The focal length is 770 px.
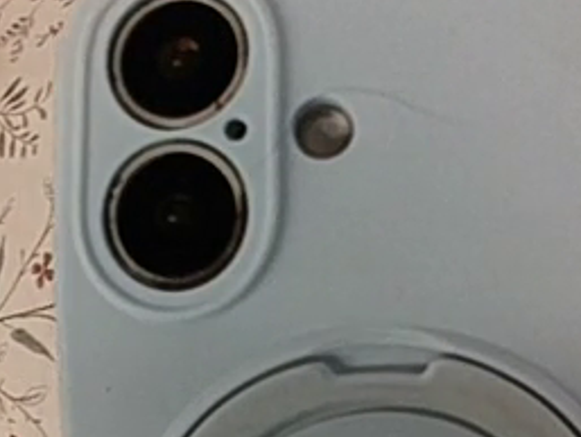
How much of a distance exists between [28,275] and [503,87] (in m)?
0.26

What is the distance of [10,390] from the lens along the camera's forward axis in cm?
28.9

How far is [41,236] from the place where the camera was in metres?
0.30

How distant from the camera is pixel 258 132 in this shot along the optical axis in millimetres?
82

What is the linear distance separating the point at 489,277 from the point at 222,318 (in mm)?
28

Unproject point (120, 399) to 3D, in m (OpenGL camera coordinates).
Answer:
(-0.019, -0.019, -0.082)

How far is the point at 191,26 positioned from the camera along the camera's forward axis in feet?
0.28

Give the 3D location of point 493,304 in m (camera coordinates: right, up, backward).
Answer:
(0.021, -0.009, -0.077)

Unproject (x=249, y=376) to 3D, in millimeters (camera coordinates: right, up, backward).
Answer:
(-4, -16, -79)

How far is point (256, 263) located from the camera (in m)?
0.08

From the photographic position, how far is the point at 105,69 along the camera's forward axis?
86 mm

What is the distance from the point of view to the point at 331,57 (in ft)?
0.27

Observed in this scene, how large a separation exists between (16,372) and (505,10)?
0.856 ft

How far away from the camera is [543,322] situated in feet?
0.25

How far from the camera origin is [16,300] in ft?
0.99
